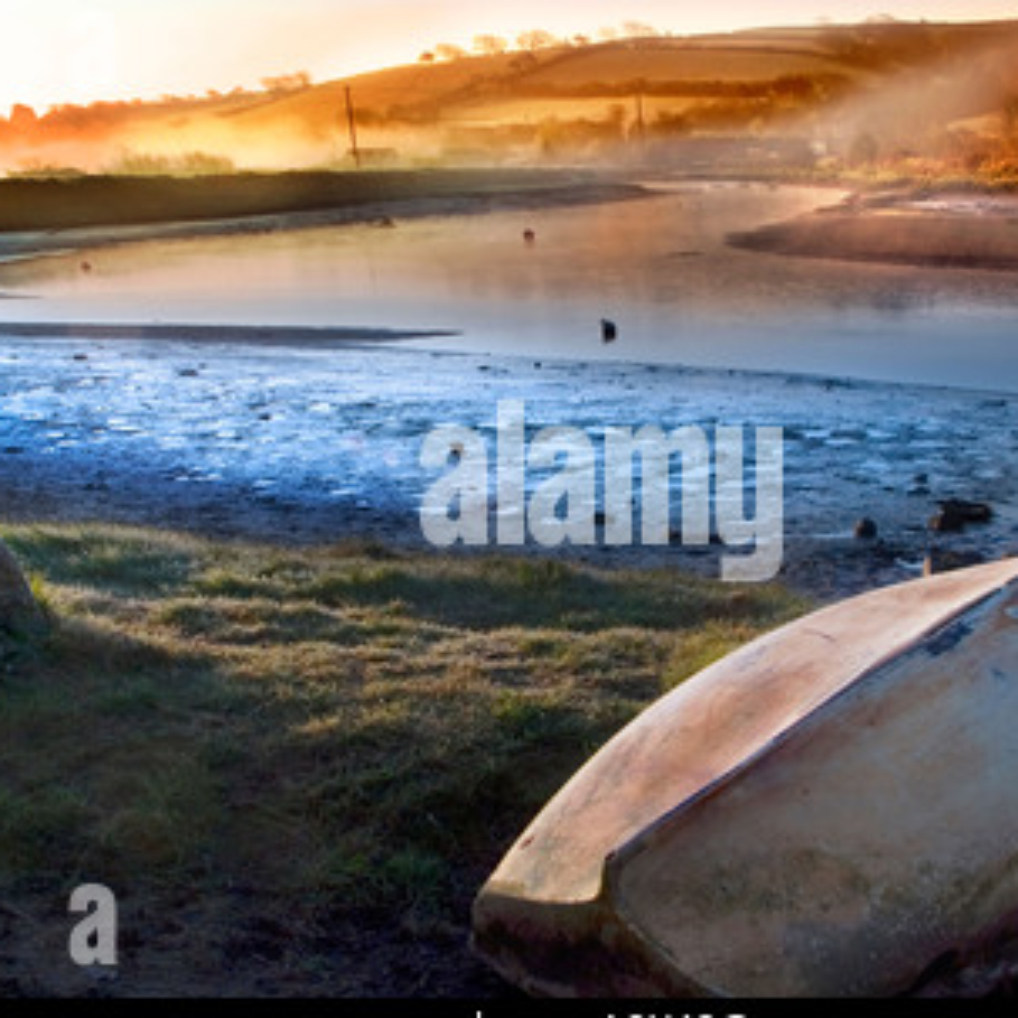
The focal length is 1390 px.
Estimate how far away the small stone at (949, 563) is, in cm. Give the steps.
Endpoints: (922, 571), (982, 557)
True size ≈ 37.1 cm
Size in pixels = sqrt((982 - 922)^2 + (571 - 557)^2) = 62 px
Distance = focal length * true size / size in pixels = 1390 * 37.1 / 62 = 831.8 cm
